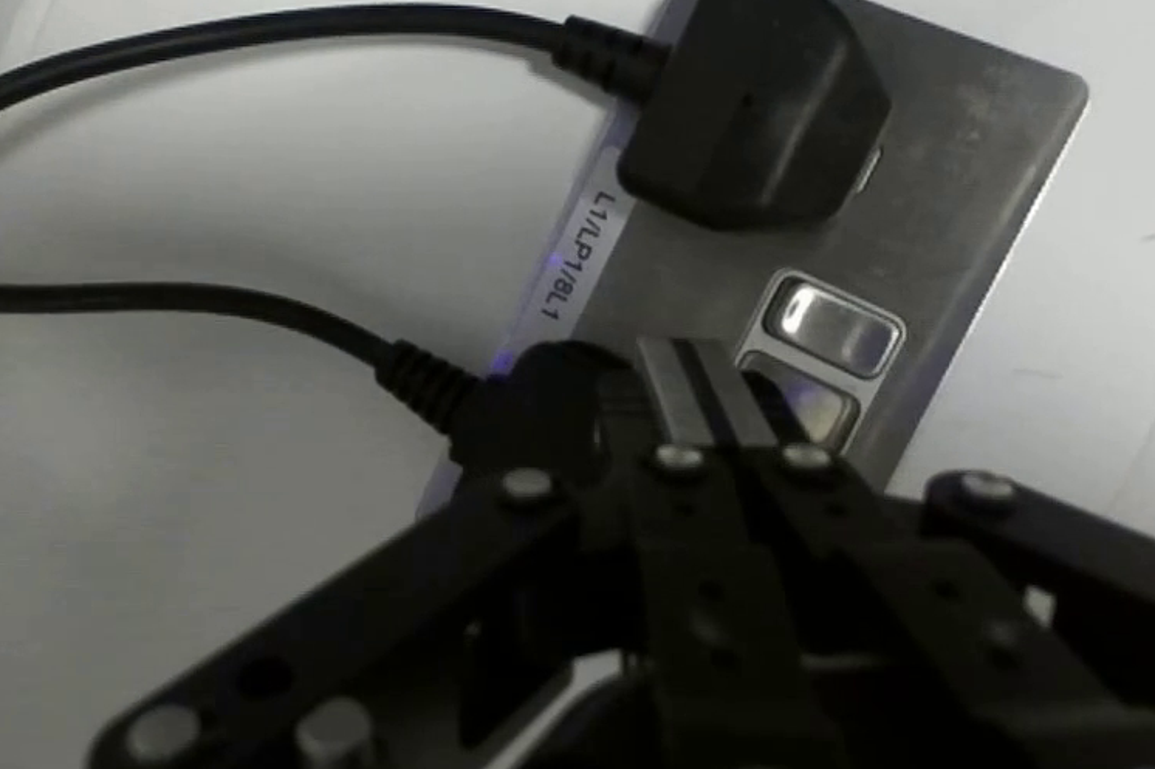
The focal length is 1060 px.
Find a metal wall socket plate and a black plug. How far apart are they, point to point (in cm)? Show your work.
Metal wall socket plate: at (991, 105), depth ≈ 21.0 cm
Black plug: at (765, 95), depth ≈ 20.0 cm
Offset across the image ≈ 4.8 cm
Depth offset = 21.0 - 20.0 = 1.0 cm
Total distance = √(offset across the image² + depth offset²) = √(4.8² + 1.0²) = 4.9 cm
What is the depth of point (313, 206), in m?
0.261
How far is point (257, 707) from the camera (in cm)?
8.7
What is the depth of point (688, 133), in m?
0.206
